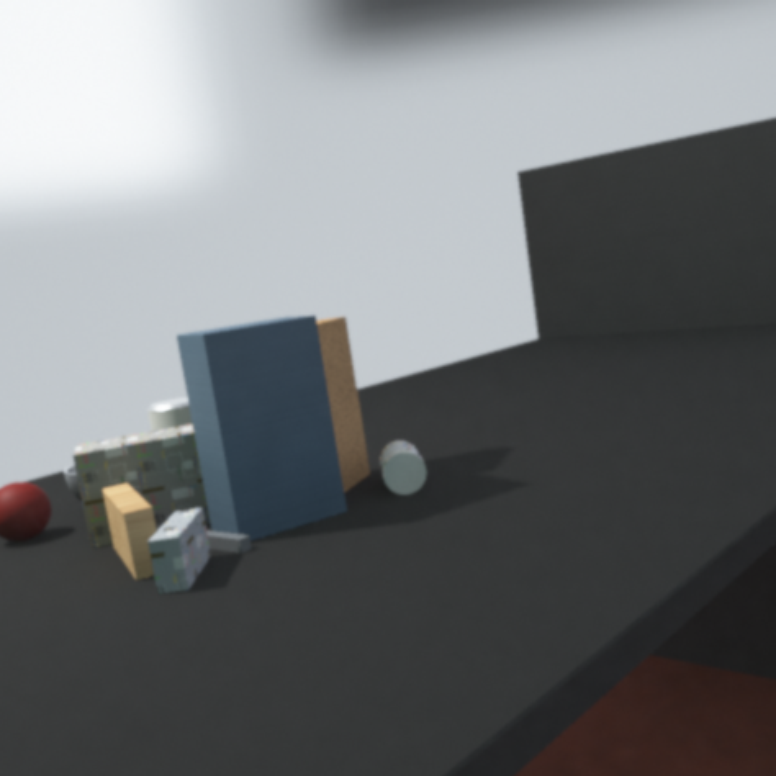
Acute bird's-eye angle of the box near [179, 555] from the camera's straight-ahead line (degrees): 2
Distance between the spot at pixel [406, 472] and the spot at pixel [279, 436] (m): 0.154
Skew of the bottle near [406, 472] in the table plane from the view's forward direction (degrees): 3
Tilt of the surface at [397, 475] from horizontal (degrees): 90
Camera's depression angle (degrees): 8
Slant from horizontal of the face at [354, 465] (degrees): 90
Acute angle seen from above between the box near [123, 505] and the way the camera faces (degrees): 24
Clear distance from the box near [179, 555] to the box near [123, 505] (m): 0.010
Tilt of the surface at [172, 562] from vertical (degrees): 0
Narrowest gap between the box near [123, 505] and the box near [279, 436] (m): 0.069
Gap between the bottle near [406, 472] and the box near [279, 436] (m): 0.053
